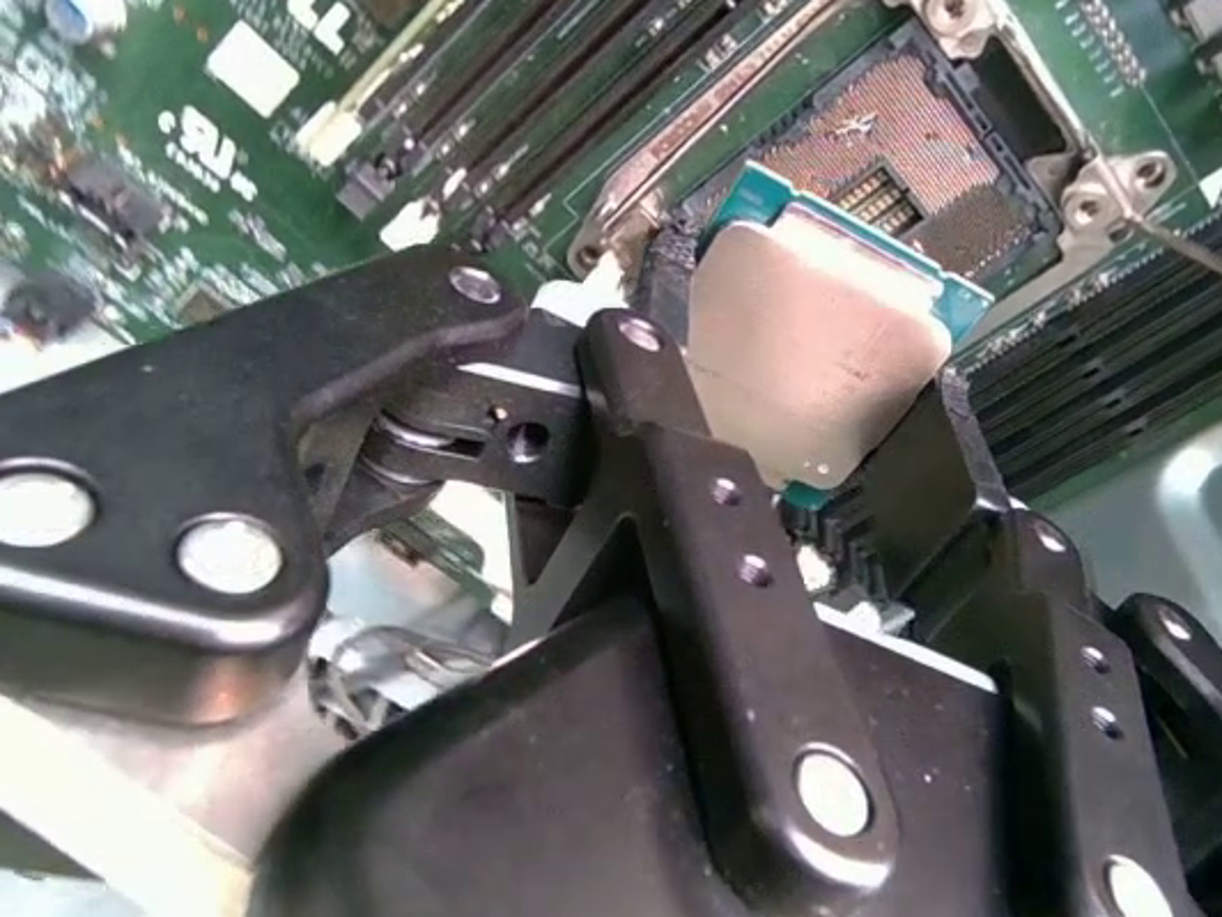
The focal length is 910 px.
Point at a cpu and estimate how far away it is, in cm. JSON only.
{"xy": [814, 327], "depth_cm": 14.3}
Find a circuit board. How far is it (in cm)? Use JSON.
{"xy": [180, 8], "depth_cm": 15.9}
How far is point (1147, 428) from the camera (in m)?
0.20
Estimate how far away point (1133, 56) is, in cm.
15.9
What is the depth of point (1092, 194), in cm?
16.6
